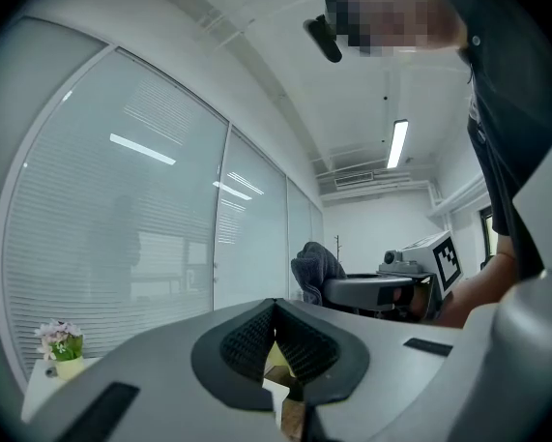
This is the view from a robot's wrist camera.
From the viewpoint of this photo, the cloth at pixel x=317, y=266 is 0.13 metres away.
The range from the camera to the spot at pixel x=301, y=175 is 2.38 metres.
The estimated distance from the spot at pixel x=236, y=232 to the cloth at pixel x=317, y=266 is 0.96 metres.
